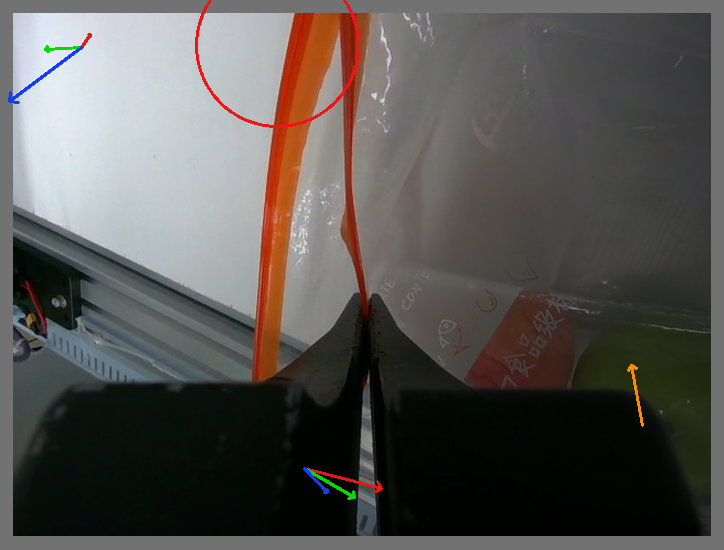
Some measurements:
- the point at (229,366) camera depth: 38.2 cm.
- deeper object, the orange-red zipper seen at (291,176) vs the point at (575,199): The orange-red zipper seen at (291,176).
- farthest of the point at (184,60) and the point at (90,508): The point at (184,60).
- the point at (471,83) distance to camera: 23.5 cm.
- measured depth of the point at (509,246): 25.4 cm.
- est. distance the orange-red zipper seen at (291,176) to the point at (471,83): 13.9 cm.
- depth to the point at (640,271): 23.2 cm.
